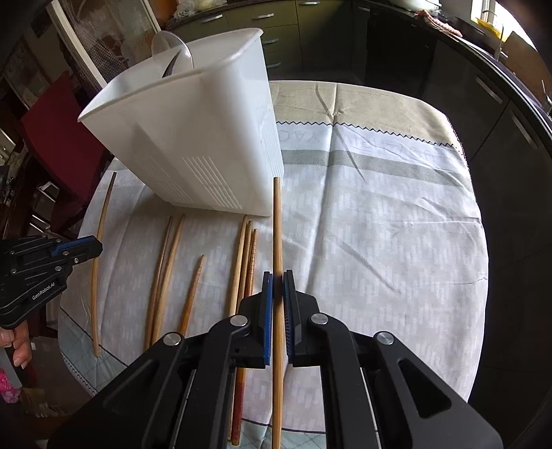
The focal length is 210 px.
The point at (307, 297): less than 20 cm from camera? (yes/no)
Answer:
Yes
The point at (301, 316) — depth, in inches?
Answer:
Approx. 3.3 in
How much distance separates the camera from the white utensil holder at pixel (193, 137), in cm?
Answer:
Approx. 11.0 cm
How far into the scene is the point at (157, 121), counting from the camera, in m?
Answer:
Approx. 0.097 m
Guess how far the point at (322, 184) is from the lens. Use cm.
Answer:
Approx. 21.7 cm
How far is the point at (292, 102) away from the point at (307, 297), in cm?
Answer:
Approx. 29.0 cm
